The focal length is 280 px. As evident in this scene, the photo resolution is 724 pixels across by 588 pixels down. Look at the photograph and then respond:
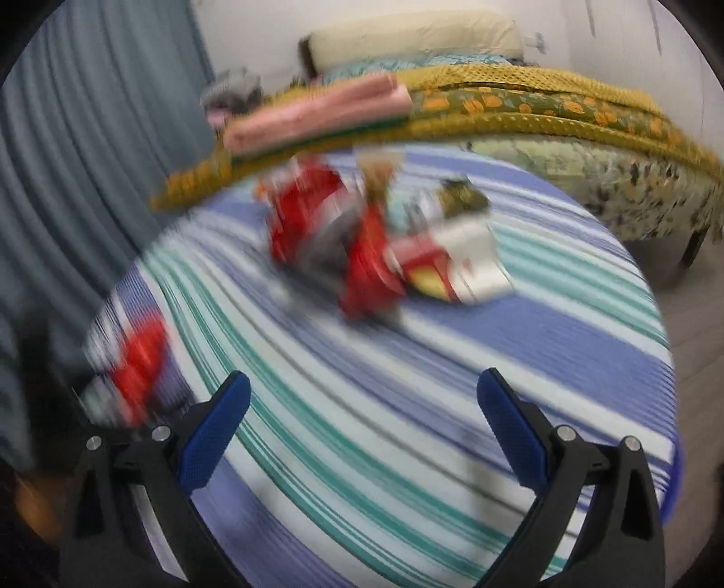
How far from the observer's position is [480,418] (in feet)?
0.43

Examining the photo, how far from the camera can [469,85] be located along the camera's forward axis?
599 mm

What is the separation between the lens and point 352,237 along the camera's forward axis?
20.7 centimetres

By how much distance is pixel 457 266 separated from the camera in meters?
0.19

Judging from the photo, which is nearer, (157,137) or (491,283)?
(491,283)

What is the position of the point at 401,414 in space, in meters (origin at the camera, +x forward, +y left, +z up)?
(0.144, -0.022, -0.064)

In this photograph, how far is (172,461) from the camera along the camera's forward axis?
0.06 metres

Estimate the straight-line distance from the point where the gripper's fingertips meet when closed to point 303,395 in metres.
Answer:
0.06

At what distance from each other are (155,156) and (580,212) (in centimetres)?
185.7

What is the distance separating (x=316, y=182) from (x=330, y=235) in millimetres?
41

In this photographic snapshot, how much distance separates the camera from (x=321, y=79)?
1.56 meters

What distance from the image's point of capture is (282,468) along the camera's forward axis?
13.5cm

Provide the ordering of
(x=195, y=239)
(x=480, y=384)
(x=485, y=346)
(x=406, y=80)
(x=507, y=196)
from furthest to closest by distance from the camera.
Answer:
(x=406, y=80)
(x=195, y=239)
(x=507, y=196)
(x=485, y=346)
(x=480, y=384)

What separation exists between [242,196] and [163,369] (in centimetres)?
31.4

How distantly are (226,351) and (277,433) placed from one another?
87 millimetres

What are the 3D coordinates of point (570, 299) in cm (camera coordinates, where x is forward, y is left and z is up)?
(15.9, -15.0, 0.0)

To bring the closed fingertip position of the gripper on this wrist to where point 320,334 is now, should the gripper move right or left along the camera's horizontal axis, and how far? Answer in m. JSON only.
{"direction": "left", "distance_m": 0.030}

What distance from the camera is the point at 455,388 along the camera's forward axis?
0.478 ft

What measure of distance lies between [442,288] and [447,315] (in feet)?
0.06

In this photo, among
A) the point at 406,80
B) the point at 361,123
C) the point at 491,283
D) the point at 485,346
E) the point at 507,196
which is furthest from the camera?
the point at 406,80

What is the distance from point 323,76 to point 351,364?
7.245 ft

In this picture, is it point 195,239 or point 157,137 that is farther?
point 157,137

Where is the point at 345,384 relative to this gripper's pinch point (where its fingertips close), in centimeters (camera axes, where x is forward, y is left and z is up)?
(3.4, 1.1, -1.5)

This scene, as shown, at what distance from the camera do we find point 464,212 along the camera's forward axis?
0.748ft

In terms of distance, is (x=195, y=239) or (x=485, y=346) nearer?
(x=485, y=346)

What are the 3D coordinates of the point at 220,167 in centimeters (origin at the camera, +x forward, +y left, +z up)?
(46.1, 28.3, 26.3)

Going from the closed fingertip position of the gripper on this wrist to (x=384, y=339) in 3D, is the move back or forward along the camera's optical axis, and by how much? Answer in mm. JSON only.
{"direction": "forward", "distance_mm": 49}
